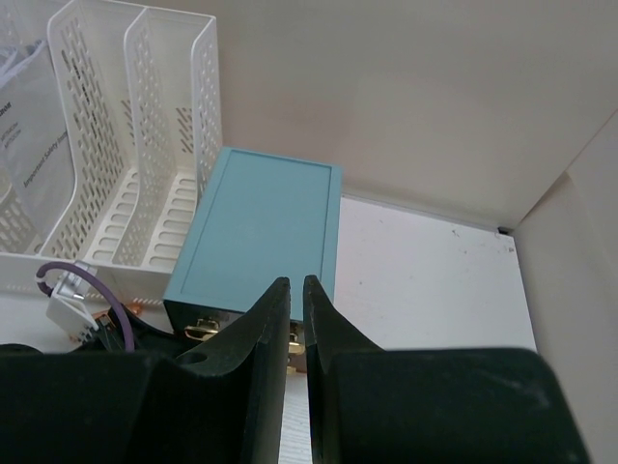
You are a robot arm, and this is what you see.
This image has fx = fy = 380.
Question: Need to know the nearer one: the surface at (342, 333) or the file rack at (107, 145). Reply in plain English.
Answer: The surface at (342, 333) is closer.

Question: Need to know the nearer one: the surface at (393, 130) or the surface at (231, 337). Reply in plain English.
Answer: The surface at (231, 337) is closer.

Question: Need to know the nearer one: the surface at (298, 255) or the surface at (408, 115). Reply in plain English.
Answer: The surface at (298, 255) is closer.

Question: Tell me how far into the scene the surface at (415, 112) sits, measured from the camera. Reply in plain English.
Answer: Roughly 21.8 in from the viewpoint.

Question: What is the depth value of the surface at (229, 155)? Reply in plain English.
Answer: The depth is 19.3 in.

